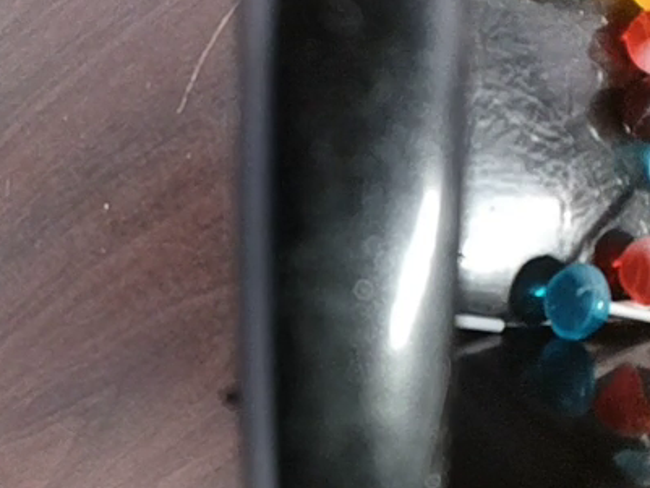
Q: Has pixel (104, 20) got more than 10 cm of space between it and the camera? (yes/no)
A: Yes
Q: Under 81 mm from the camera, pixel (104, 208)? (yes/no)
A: No
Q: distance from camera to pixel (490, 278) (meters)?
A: Close to 0.106 m.
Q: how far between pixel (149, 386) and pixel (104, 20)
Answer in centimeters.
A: Approximately 12.3 cm.
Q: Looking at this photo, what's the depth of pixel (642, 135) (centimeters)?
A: About 10.0 cm.
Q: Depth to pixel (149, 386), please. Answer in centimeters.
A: Its depth is about 16.4 cm.
